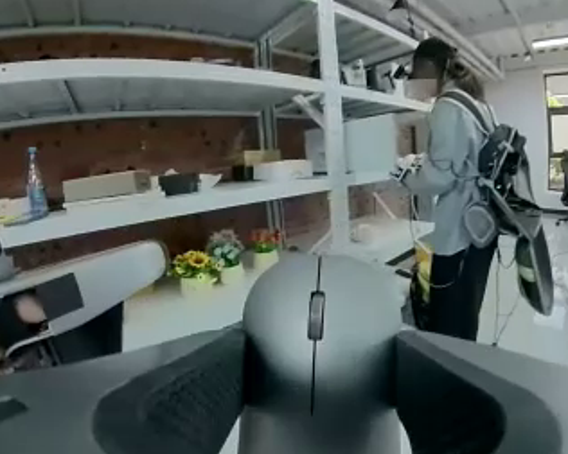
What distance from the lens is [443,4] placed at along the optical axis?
7.376 feet

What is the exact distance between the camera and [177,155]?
1405 millimetres

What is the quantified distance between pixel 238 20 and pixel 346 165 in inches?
36.87

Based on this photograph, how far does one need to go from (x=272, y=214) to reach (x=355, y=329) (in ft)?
5.30

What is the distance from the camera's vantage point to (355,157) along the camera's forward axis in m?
1.18

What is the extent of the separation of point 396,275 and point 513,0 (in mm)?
3455

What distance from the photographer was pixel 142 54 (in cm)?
119.3

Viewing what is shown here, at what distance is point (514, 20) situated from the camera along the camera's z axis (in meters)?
2.10

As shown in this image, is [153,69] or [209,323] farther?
[209,323]

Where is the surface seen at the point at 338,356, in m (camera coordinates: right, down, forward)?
(0.021, 0.052, 0.103)

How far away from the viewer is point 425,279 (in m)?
1.56

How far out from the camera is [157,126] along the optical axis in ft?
4.33

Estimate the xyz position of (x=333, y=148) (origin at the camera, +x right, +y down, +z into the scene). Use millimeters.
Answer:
(212, -343, 1134)

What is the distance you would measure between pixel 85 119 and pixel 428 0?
3.52 meters

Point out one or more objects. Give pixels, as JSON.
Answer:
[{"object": "mouse", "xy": [317, 419]}]

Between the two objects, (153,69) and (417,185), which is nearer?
(153,69)

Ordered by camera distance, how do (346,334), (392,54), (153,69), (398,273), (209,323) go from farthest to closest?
(398,273) → (392,54) → (209,323) → (153,69) → (346,334)

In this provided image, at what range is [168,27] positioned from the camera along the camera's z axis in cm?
116.4
